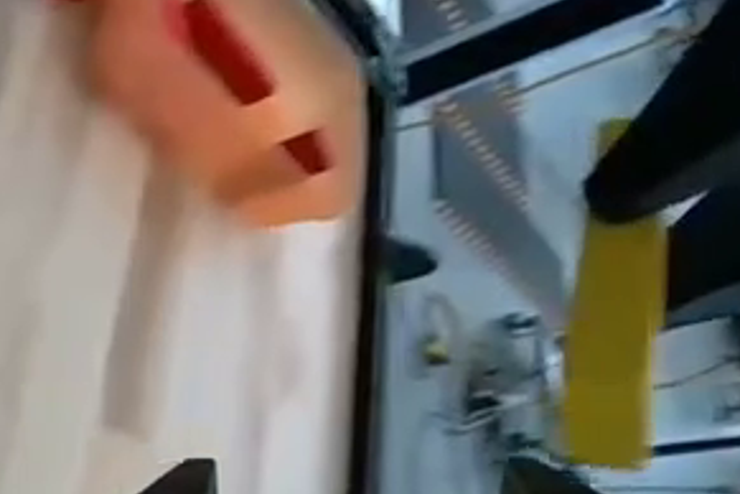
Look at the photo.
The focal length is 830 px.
To back away from the yellow block seen at (x=616, y=311), should the gripper move toward the left or right side of the image?
left
Sweeping a vertical line from the image's left edge toward its right, would it reach the red angled block seen at (x=222, y=47) before the yellow block seen at (x=616, y=311)?
yes
